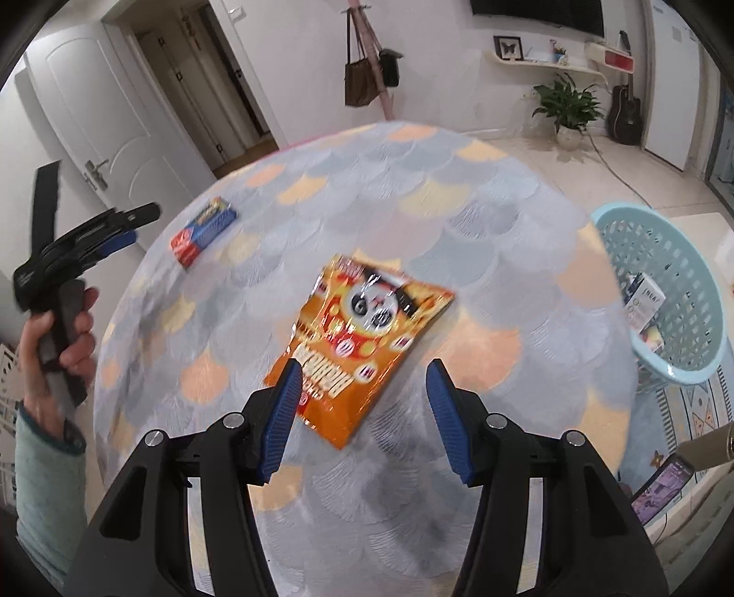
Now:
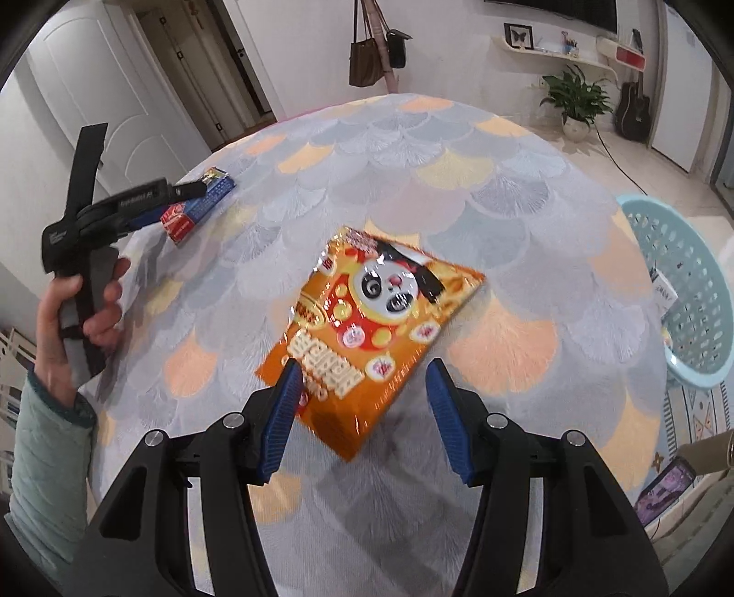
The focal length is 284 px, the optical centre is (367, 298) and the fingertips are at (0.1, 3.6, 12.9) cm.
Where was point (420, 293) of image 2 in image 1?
[399, 310]
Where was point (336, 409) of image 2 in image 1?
[330, 407]
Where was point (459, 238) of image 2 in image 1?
[435, 260]
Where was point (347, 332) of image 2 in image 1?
[339, 344]
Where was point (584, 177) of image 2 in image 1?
[555, 195]
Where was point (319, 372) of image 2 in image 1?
[317, 377]
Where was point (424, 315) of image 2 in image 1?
[402, 328]
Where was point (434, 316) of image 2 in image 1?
[410, 329]
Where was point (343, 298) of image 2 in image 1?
[335, 316]
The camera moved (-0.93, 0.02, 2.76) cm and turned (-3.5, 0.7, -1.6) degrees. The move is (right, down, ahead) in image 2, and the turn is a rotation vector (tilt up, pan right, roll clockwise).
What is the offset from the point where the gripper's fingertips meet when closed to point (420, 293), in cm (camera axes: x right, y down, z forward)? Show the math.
Same point in image 1: (399, 310)
Lens distortion: small
Without the rotation = (399, 310) rotated by (3.5, -0.7, 1.6) degrees = (395, 293)
Parallax in x = 395 - 420 = -25 px
Pixels from centre = 395 - 367 = 28 px
Depth = (focal length · move right - pixels from centre · move ahead) / parallax = (284 · (-0.93) - 28 · 2.76) / (-25) = (-264.12 - 77.28) / (-25) = -341.4 / (-25) = 13.7 cm
Right of the camera = (x - centre x) · depth / focal length = (420 - 367) · 13.7 / 284 = 2.6 cm
Down from the camera = (y - centre y) · depth / focal length = (293 - 298) · 13.7 / 284 = -0.2 cm
Offset = (right, down, depth) - fingertips = (2.6, -0.2, 13.7) - (0.1, 3.6, 12.9) = (2.5, -3.8, 0.8) cm
Would the fingertips close on that exact spot? no
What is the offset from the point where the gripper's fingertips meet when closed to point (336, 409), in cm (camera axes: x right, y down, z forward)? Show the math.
Same point in image 1: (330, 407)
Lens distortion: small
Without the rotation = (330, 407) rotated by (3.5, -0.7, 1.6) degrees = (325, 387)
Parallax in y = 387 - 409 = -22 px
Pixels from centre = 387 - 298 = 89 px
Depth = (focal length · move down - pixels from centre · move ahead) / parallax = (284 · 0.02 - 89 · 2.76) / (-22) = (5.68 - 245.64) / (-22) = -239.96 / (-22) = 10.9 cm
Right of the camera ≈ -1.3 cm
Down from the camera ≈ 4.5 cm
Offset = (right, down, depth) - fingertips = (-1.3, 4.5, 10.9) - (0.1, 3.6, 12.9) = (-1.4, 0.9, -2.0) cm
Would the fingertips close on that exact spot? yes
